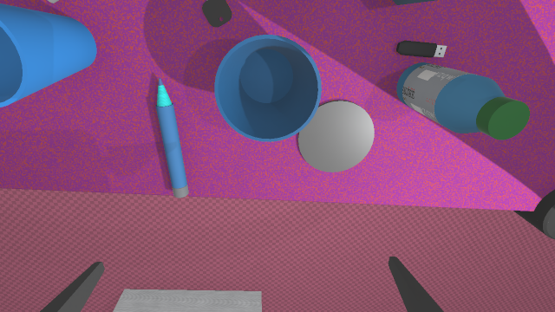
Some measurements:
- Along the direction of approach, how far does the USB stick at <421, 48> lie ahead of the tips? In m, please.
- It's 0.244 m.
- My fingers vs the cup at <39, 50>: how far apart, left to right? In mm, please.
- Something like 159 mm to the left.
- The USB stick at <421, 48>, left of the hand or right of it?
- Right.
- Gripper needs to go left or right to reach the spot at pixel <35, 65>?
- The spot at pixel <35, 65>? left.
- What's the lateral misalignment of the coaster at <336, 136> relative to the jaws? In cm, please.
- About 8.7 cm to the right, I think.
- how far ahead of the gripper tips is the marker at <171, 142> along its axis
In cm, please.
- Close to 22.6 cm.
